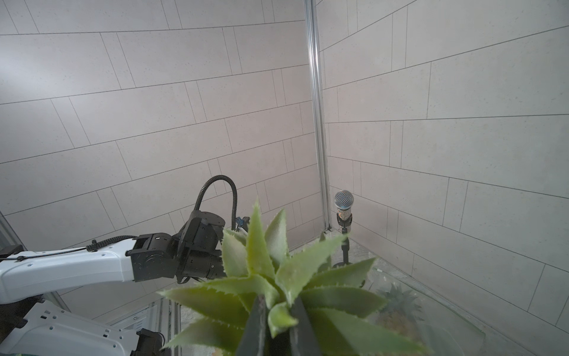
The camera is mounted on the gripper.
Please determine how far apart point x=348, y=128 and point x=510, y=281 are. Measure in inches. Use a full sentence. In the real scene, point x=348, y=128 and point x=510, y=281 are separated by 21.4 in, point to point.
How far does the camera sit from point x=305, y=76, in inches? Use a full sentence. Along the camera's viewing axis, point x=305, y=76 is 30.9 in out.
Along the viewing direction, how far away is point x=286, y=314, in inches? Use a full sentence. Point x=286, y=314 lies at roughly 3.0 in from the camera.
